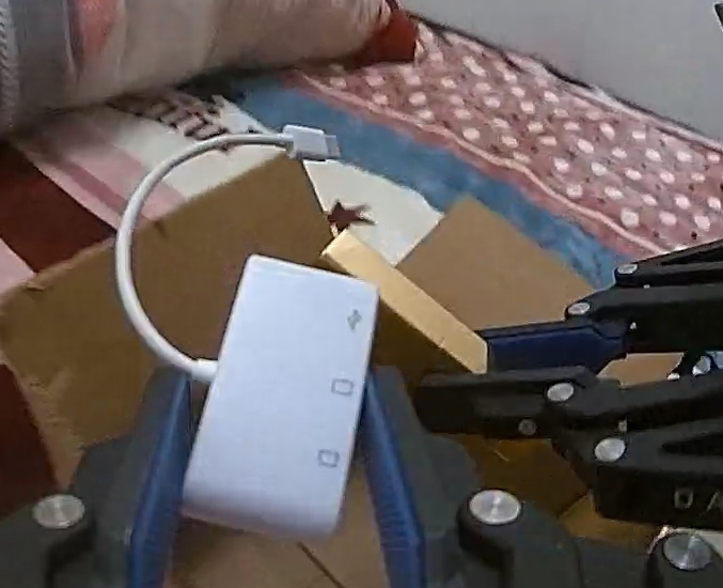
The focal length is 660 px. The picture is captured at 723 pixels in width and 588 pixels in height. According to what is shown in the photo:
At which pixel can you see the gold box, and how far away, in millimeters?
[407,311], 192 millimeters

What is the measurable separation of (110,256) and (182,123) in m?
0.431

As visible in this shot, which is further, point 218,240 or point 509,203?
point 509,203

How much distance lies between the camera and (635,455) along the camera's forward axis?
13.2 cm

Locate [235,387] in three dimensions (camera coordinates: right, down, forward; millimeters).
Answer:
(-22, 17, 114)

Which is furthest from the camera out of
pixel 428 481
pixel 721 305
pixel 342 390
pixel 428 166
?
pixel 428 166

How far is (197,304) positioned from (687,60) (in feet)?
6.083

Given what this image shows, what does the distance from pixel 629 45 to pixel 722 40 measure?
299 mm

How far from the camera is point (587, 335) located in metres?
0.192

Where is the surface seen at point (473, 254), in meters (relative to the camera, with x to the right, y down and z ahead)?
(0.052, -0.017, 0.301)

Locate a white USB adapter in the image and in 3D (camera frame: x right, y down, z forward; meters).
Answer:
[284, 413], at (-0.013, 0.021, 0.113)

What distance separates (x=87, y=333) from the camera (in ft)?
0.699

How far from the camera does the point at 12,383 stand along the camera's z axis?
35.9 centimetres

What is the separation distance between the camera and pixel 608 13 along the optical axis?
68.11 inches

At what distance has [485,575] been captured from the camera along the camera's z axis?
0.079 metres

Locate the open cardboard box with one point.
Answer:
(87, 349)

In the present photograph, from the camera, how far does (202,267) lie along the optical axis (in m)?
0.245

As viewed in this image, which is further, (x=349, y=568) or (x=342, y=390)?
(x=349, y=568)

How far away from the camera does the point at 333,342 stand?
4.84 inches

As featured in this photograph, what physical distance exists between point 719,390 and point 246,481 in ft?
0.360
